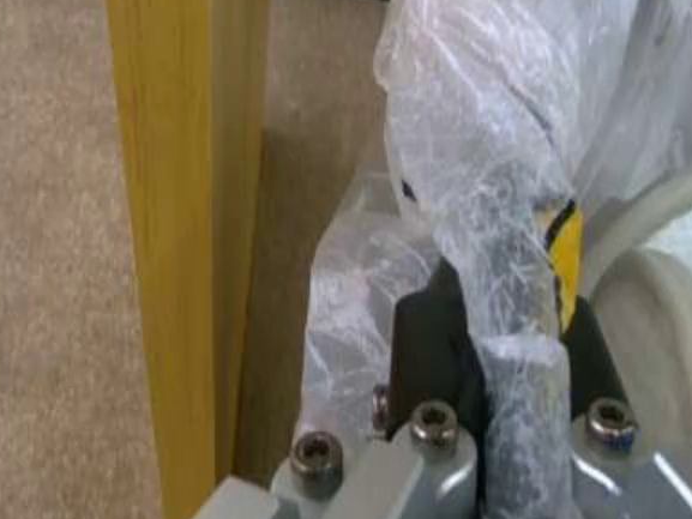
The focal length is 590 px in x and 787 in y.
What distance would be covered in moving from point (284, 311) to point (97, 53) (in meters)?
0.286

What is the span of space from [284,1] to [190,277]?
58.1cm

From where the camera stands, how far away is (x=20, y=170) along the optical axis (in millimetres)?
516

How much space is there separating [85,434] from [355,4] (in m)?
0.513

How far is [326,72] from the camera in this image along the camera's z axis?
672 mm

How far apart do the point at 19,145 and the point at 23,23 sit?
0.133 m

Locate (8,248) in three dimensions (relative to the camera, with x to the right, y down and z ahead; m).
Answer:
(-0.248, -0.005, 0.474)

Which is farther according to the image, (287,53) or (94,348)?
(287,53)

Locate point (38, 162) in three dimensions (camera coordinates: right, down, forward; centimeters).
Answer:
(-25.0, -6.0, 52.4)

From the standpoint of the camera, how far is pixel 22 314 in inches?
17.57

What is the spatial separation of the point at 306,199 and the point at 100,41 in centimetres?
24.3

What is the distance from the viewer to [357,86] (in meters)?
0.668

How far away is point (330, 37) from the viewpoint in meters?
0.707

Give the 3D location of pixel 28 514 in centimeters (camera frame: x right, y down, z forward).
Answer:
(-19.0, 11.6, 37.7)

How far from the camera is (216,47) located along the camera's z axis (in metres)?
0.168

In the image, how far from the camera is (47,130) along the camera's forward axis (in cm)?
54.4

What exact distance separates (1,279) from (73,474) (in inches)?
5.31

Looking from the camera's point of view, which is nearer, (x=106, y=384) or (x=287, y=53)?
(x=106, y=384)

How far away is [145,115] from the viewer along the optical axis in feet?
0.550

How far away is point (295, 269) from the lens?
0.519 m
